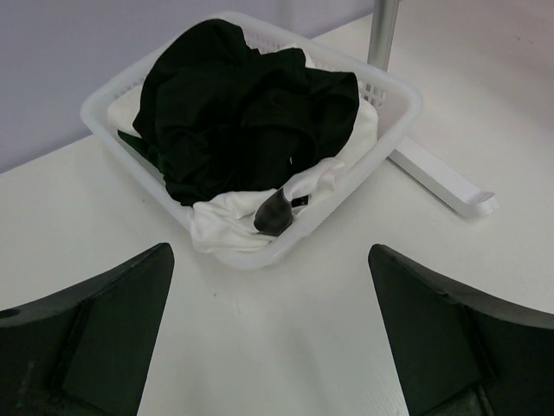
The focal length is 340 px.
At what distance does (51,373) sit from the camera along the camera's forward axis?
69 millimetres

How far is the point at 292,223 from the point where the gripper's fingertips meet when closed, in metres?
0.141

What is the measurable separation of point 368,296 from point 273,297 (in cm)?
9.9

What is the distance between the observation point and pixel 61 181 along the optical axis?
0.511 metres

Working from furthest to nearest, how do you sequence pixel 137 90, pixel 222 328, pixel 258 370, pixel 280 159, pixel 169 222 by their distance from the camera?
pixel 169 222, pixel 137 90, pixel 222 328, pixel 258 370, pixel 280 159

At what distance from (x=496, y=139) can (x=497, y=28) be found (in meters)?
0.244

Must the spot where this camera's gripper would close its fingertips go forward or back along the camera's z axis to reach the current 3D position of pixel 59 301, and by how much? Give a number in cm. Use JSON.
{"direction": "back", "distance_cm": 6.5}

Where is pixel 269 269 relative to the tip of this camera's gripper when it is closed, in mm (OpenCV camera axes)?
(-8, 47, 230)

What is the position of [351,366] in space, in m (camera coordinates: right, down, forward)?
(0.069, 0.145, 0.314)

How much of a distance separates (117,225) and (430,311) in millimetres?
439

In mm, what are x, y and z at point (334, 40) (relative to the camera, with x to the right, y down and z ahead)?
(98, -298, 586)

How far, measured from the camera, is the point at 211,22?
314 mm

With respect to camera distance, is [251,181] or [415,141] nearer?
[251,181]

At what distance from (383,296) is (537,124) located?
0.431m

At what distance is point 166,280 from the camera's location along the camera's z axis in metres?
0.140

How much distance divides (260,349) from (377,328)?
118 mm

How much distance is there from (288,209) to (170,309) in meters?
0.198

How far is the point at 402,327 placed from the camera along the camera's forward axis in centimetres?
11.5

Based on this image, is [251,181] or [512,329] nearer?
[512,329]

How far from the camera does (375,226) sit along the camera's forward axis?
0.386 metres

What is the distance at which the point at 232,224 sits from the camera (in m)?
0.277

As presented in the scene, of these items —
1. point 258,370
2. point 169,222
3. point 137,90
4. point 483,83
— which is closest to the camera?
point 258,370

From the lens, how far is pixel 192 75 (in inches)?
11.67

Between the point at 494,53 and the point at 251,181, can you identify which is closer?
the point at 251,181

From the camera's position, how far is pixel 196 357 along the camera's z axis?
342 mm

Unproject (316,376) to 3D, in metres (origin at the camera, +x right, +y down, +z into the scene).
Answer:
(0.036, 0.155, 0.315)

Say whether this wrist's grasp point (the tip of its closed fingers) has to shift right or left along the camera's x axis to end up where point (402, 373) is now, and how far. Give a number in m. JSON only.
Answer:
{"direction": "right", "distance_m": 0.045}
